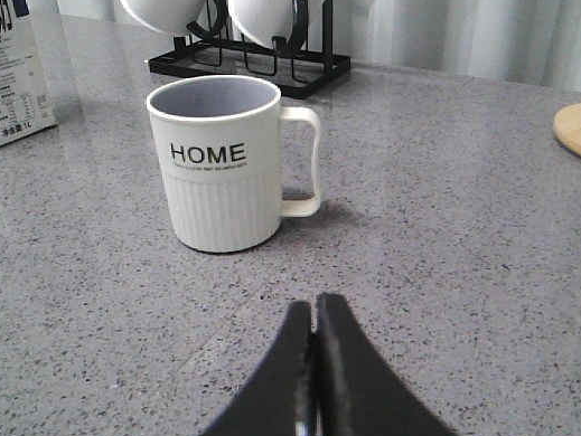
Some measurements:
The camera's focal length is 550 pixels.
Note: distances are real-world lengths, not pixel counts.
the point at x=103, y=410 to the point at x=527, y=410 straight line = 19.5 centimetres
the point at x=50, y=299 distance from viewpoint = 33.5 centimetres
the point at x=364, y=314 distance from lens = 31.3 centimetres
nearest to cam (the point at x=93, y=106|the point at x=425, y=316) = the point at x=425, y=316
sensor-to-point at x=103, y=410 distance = 26.6 centimetres
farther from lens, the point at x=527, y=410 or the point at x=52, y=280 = the point at x=52, y=280
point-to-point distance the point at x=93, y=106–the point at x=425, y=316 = 44.6 centimetres
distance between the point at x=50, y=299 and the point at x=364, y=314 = 18.4 centimetres
